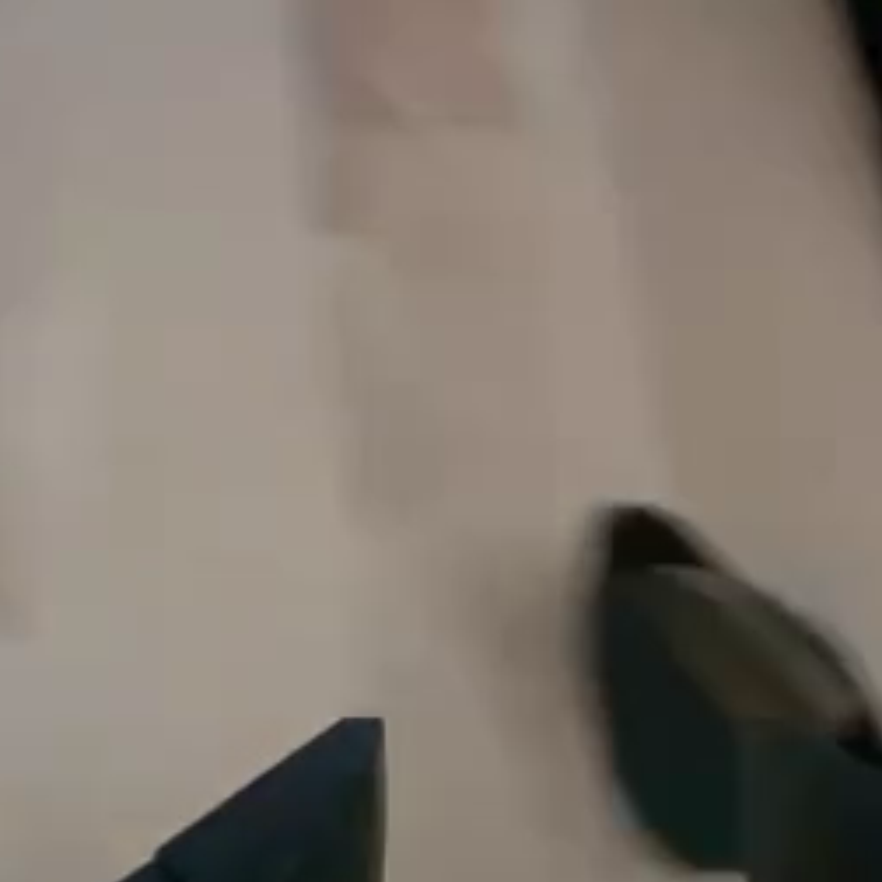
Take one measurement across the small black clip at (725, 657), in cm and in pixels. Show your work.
Physical size ≈ 3.0 cm
Edge pixels: (606, 732), (796, 613)
Apparent size = √((796 − 606)² + (732 − 613)²) = 224 px
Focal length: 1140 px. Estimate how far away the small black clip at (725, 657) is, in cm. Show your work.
Depth = focal length × physical size / apparent size = 1140 × 3.0 / 224 = 15.3 cm
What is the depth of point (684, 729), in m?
0.145
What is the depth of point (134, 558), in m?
0.156
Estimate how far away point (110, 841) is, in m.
0.146
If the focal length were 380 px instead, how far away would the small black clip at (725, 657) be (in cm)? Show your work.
Depth = focal length × physical size / apparent size = 380 × 3.0 / 224 = 5.1 cm
